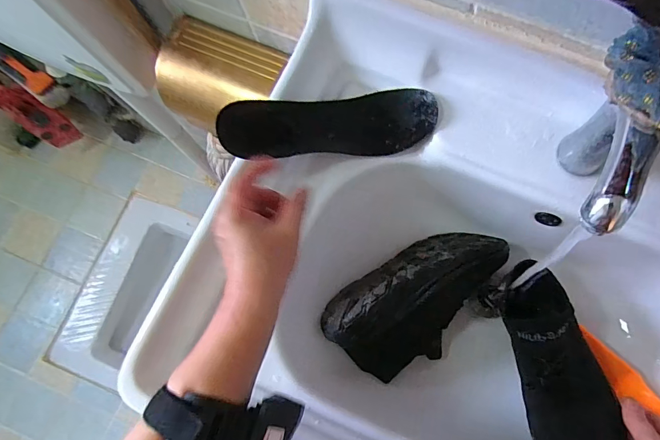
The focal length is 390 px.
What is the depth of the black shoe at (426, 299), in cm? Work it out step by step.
Edge pixels: (344, 351), (509, 246)
Actual span parallel to the image plane ≈ 23.5 cm
Span in pixels = √((509 − 344)² + (351 − 246)²) = 196 px
Depth = focal length × actual span ÷ span in pixels = 390 × 23.5 ÷ 196 = 46.8 cm
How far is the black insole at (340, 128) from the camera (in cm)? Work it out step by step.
Edge pixels: (216, 136), (439, 119)
Actual span parallel to the image plane ≈ 24.1 cm
Span in pixels = √((439 − 216)² + (136 − 119)²) = 224 px
Depth = focal length × actual span ÷ span in pixels = 390 × 24.1 ÷ 224 = 42.0 cm
